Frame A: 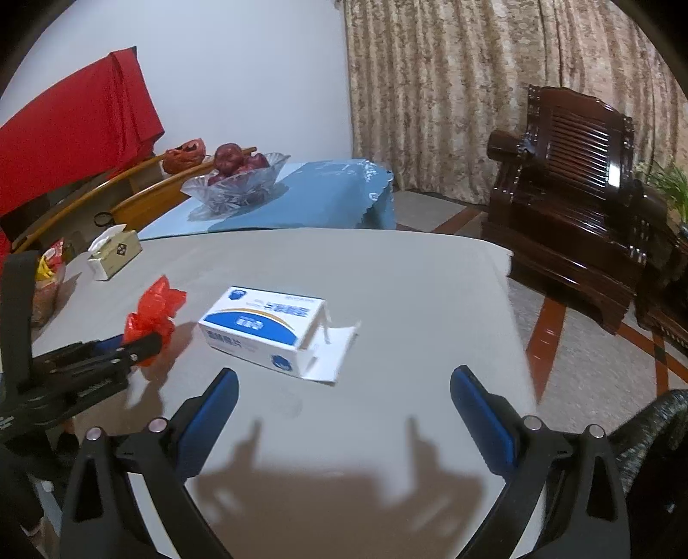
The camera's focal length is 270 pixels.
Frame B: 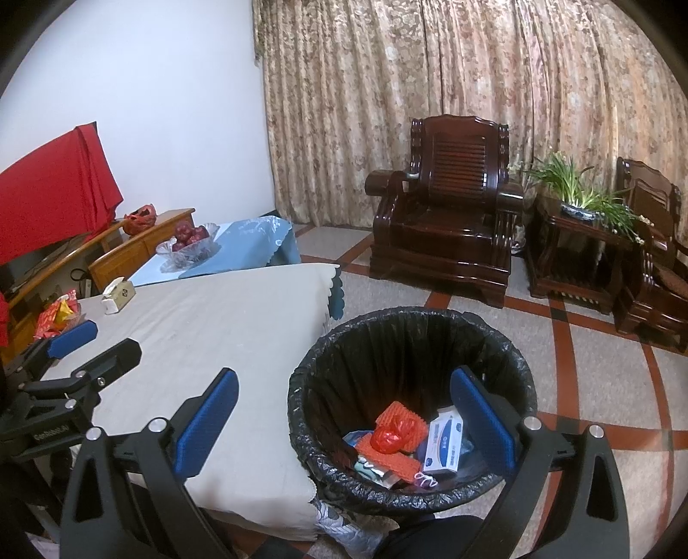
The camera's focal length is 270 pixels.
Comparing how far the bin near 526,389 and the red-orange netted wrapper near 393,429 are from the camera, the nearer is the bin.
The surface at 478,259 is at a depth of 120.1 centimetres.
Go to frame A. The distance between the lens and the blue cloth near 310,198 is 52.6 centimetres.
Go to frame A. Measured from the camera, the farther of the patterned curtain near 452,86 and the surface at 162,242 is the patterned curtain near 452,86.
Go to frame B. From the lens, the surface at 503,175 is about 136.0 centimetres away.
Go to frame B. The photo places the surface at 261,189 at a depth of 251.6 centimetres.
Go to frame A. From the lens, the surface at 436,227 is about 148.6 centimetres away.
